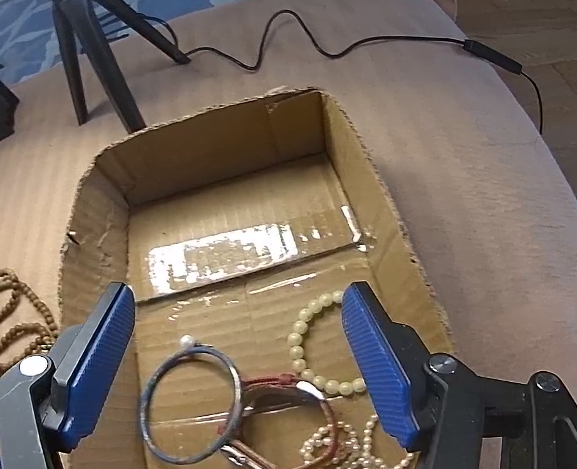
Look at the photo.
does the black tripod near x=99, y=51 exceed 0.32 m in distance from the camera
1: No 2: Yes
1
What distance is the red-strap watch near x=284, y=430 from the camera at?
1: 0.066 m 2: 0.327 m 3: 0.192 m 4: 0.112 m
3
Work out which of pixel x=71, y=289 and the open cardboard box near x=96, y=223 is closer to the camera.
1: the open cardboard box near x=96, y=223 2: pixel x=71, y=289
2
